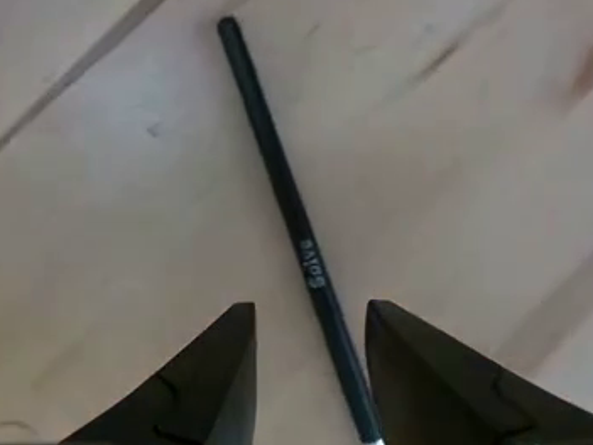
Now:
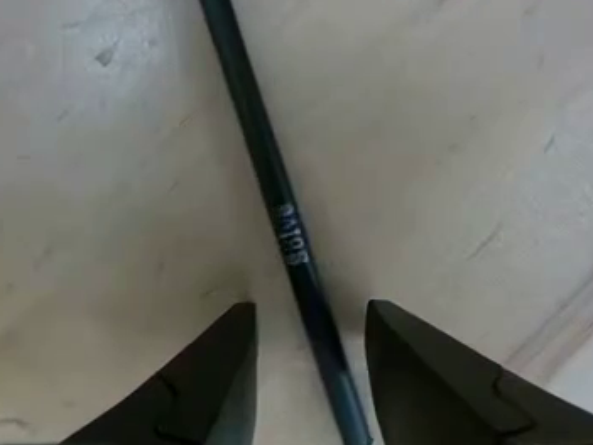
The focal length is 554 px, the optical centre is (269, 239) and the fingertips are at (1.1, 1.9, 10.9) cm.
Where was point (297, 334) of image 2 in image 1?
[318, 340]
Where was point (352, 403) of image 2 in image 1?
[365, 399]
